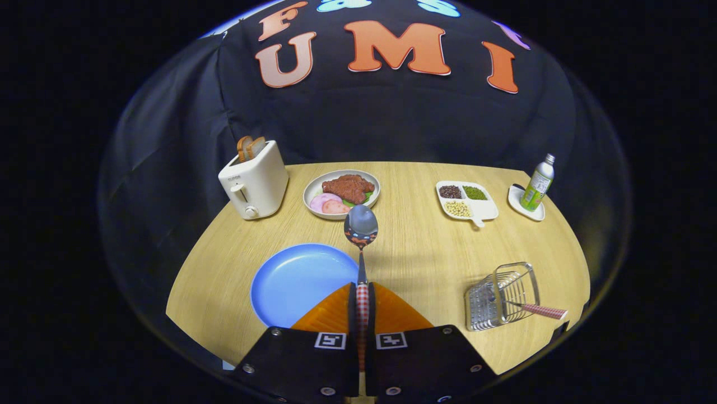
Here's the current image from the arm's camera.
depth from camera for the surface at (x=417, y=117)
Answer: Approximately 555 mm.
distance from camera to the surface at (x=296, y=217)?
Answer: Approximately 428 mm.
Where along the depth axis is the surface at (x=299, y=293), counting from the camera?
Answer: Approximately 263 mm.
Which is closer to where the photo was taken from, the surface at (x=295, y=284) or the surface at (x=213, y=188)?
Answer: The surface at (x=295, y=284).
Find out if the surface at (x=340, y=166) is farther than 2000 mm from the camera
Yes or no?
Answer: No.
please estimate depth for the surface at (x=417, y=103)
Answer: Approximately 514 mm.
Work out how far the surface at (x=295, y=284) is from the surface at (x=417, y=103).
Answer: Approximately 686 mm.
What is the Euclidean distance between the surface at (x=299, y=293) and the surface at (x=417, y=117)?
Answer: Approximately 678 mm.
